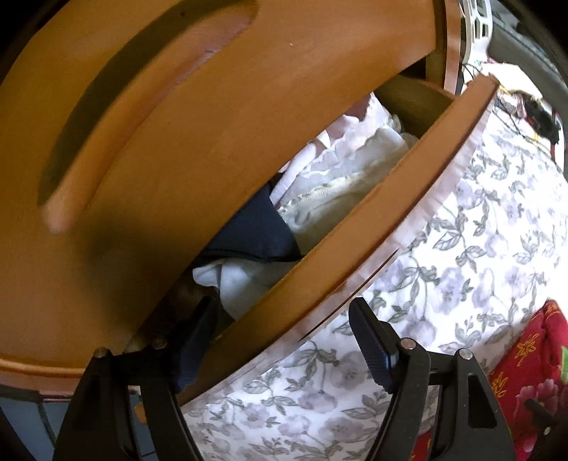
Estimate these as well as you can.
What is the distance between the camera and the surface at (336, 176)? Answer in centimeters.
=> 12.5
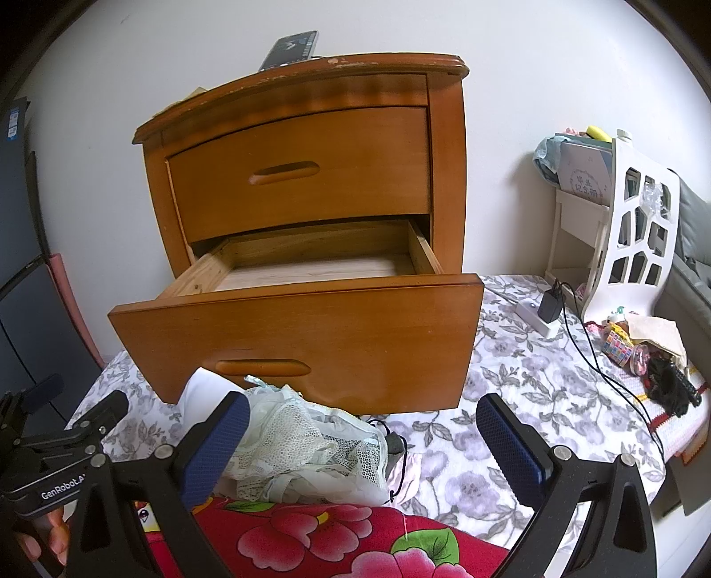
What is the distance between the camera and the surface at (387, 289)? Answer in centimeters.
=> 19.0
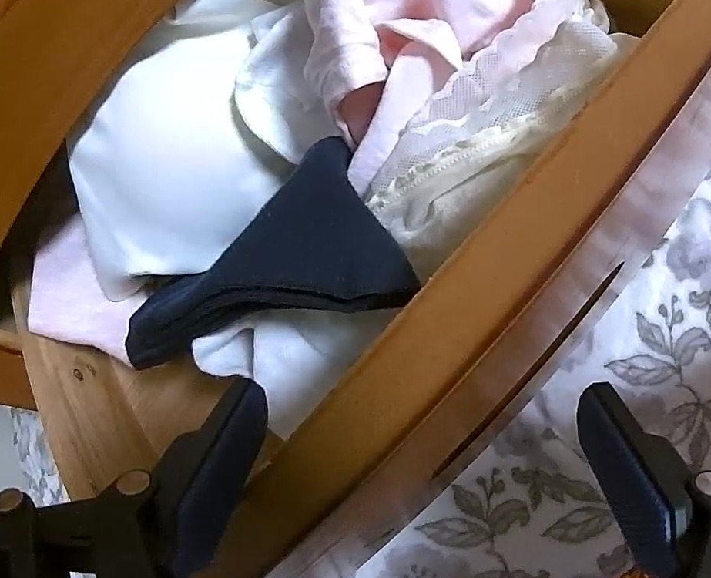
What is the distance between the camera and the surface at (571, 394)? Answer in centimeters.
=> 31.3
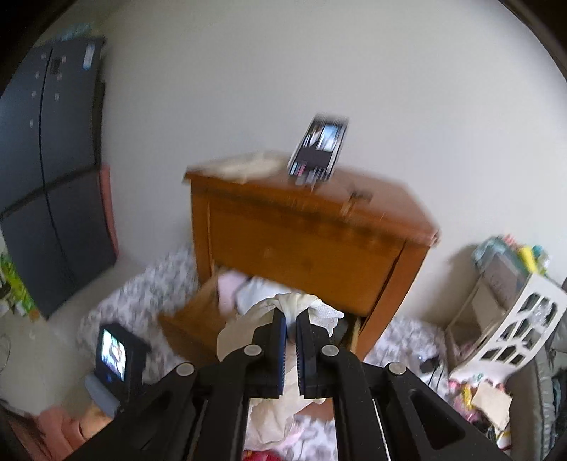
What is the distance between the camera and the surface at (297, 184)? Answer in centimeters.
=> 35.9
